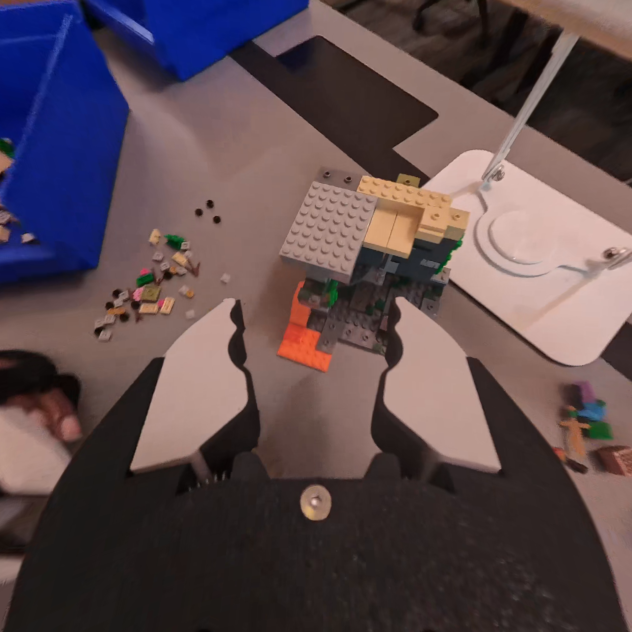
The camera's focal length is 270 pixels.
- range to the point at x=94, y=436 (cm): 6.5
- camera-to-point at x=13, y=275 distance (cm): 26.2
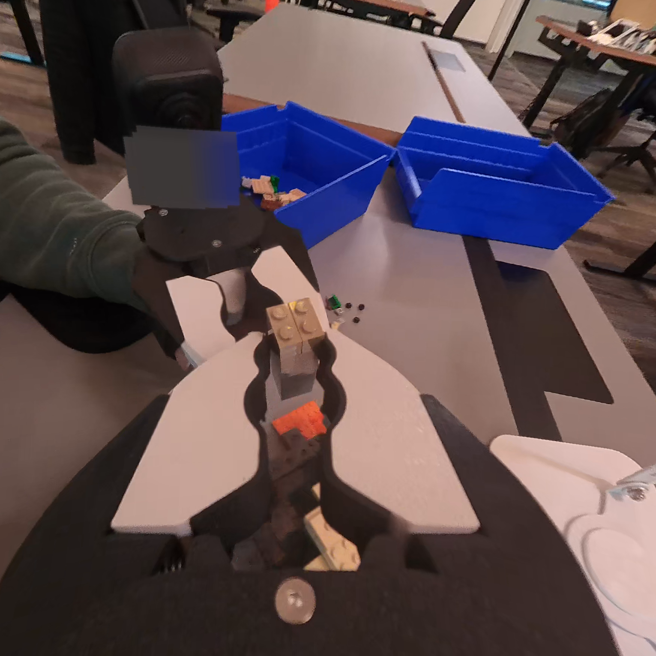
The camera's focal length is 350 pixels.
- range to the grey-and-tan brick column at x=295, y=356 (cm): 12.0
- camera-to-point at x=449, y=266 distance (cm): 56.0
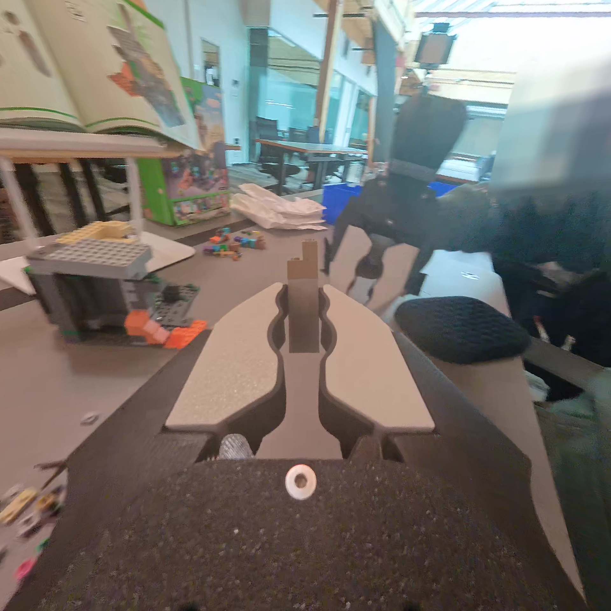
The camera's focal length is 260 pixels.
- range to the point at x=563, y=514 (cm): 19.6
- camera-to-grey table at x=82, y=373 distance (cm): 23.8
